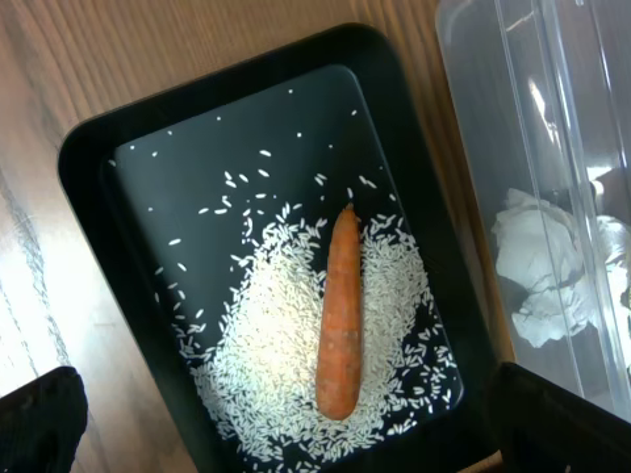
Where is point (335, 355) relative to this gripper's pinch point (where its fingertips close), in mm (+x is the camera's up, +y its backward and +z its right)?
(-37, -163, 20)

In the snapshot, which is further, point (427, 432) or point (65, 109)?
point (427, 432)

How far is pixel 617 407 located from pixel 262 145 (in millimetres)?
283

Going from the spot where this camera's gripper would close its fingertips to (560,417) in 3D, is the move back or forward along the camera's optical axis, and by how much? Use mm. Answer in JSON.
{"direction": "back", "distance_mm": 20}

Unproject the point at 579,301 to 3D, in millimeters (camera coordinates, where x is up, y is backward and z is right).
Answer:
(-40, -276, 163)

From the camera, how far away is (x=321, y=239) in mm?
273

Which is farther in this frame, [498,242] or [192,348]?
[498,242]

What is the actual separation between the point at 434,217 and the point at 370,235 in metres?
0.041

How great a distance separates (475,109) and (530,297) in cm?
12.7

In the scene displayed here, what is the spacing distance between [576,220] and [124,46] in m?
0.285

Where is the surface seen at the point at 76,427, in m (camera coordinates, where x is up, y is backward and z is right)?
(-0.042, -0.089, -0.052)

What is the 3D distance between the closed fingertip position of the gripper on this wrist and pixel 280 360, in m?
0.187

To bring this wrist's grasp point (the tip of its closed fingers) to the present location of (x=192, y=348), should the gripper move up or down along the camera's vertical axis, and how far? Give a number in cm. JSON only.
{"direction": "down", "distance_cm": 3.7}

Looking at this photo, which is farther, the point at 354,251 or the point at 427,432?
the point at 427,432

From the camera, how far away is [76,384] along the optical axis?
9.1cm

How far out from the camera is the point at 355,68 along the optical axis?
10.33 inches

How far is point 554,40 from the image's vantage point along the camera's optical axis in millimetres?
198

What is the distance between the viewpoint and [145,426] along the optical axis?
0.266 metres

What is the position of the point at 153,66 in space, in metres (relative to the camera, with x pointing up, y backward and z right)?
(0.100, -0.242, -0.095)

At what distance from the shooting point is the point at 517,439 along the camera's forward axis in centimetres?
8.8

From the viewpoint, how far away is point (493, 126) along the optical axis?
0.957 feet

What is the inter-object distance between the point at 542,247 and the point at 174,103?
23.5 centimetres

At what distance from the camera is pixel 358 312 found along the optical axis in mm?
263

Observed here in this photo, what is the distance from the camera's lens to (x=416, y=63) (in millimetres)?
277

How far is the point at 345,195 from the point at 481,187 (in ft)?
0.309

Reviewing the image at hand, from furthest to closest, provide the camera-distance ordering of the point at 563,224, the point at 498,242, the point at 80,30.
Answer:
the point at 498,242 > the point at 563,224 > the point at 80,30

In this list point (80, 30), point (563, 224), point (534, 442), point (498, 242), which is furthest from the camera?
point (498, 242)
